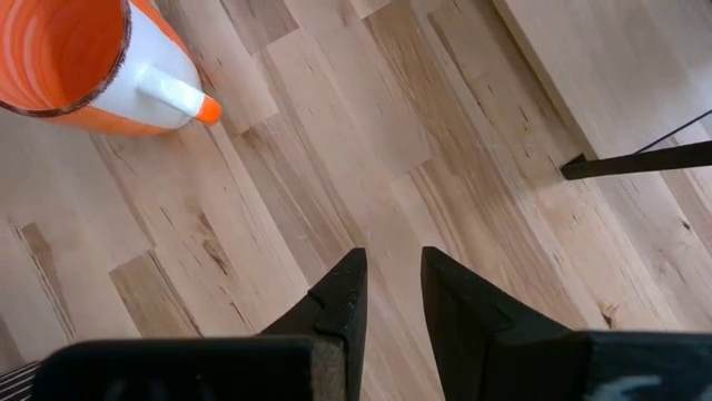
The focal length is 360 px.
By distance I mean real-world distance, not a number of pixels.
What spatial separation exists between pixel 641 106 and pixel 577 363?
0.244m

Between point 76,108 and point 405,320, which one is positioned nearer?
point 76,108

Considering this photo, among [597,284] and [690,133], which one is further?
[597,284]

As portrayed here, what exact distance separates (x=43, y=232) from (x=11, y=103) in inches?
5.81

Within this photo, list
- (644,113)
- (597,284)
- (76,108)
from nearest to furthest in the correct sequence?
(76,108) < (644,113) < (597,284)

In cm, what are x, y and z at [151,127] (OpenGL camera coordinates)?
(-13.4, 4.7, -22.8)

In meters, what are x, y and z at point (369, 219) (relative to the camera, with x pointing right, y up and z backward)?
(0.005, -0.013, -0.269)

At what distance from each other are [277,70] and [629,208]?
0.282m

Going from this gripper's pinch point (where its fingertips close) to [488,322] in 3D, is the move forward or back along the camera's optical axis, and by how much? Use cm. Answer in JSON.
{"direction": "back", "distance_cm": 4.7}

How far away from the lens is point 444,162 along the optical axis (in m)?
0.269

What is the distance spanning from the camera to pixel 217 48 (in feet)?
0.906

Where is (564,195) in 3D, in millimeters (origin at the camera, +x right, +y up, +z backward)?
(149, 5, -265)

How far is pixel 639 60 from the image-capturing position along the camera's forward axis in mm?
220

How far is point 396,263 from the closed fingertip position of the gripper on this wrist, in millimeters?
161

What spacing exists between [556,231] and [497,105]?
0.337 ft

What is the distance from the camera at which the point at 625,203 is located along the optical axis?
0.865 feet

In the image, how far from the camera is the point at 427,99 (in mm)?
271

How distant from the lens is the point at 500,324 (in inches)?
2.44

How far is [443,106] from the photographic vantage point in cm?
27.0

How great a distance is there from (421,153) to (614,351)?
0.241 m

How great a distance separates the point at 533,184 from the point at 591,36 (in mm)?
101

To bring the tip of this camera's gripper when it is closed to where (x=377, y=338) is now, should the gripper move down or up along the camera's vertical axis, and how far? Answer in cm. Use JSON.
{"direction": "down", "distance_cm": 8.2}

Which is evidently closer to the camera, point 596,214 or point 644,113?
point 644,113

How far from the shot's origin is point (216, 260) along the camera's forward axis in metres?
0.272

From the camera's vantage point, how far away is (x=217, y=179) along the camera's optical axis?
0.898 ft

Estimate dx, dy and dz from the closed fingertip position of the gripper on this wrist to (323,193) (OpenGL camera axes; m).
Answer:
(-0.040, 0.025, -0.162)

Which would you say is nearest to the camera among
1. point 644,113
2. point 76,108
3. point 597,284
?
point 76,108
